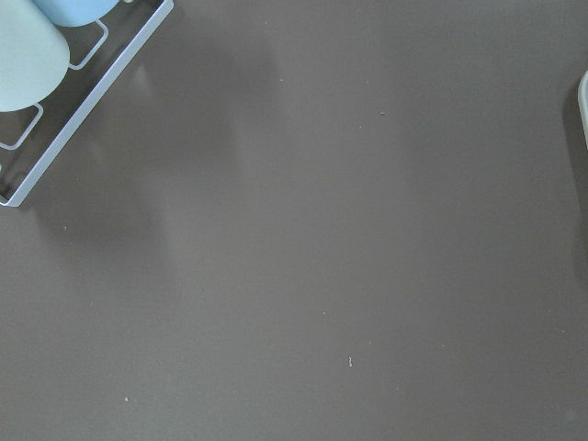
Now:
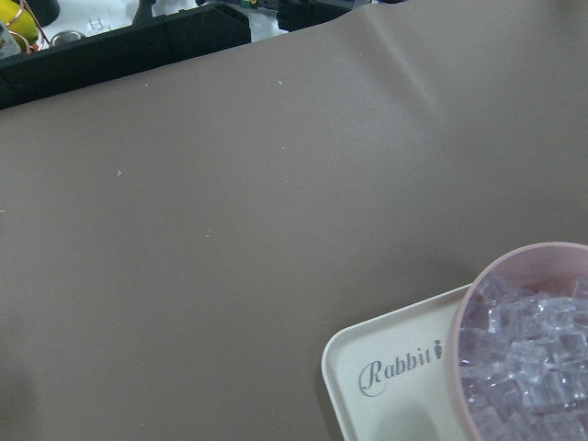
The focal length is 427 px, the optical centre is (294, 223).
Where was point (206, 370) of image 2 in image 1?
[489, 70]
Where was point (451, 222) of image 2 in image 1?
out of view
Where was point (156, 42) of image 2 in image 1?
out of view
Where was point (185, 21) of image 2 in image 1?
out of view
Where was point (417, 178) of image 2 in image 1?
out of view
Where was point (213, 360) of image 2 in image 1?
[498, 61]
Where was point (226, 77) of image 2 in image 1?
out of view
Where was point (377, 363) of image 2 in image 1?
out of view
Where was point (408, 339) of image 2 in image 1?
out of view
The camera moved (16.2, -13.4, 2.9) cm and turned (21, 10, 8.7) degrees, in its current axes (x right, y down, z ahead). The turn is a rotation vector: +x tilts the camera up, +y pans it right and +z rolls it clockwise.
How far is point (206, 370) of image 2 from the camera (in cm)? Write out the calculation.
In image 1: (489, 70)
Lens distortion: small
Without the rotation = (489, 70) rotated by (-21, -10, -8.7) degrees = (384, 217)
Disparity in x = 384 - 206 = 178 px
Pixels from centre = 384 - 294 = 90 px
Depth = (focal length * move right - pixels from centre * move ahead) / disparity = (427 * 16.2 - 90 * 2.9) / 178 = (6917.4 - 261) / 178 = 6656.4 / 178 = 37.4 cm
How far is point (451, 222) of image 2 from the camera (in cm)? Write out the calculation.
In image 1: out of view, so can't triangulate
Depth by eye ~ 45.9 cm
